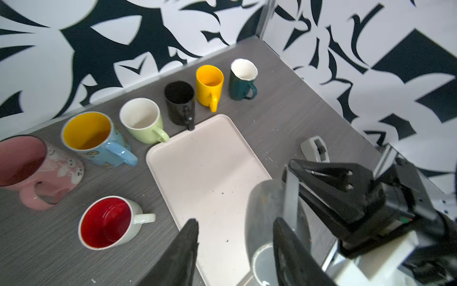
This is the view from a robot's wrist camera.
Putting the yellow mug seen at (210, 75) into the spot the handle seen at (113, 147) currently occupies means moving it which way in the image, right or left?
A: right
B: left
=> B
In a vertically flipped version of this photo, is the handle on the left or right?
A: right
B: left
=> B
Sweeping a ruler's edge top-to-bottom across the picture, which object does it meet first, the yellow mug seen at (210, 75) or the handle?
A: the yellow mug
B: the handle
=> A
If the handle is ranked as less distant from the camera than the yellow mug seen at (210, 75), is that ranking wrong or correct?
A: wrong
B: correct
=> B
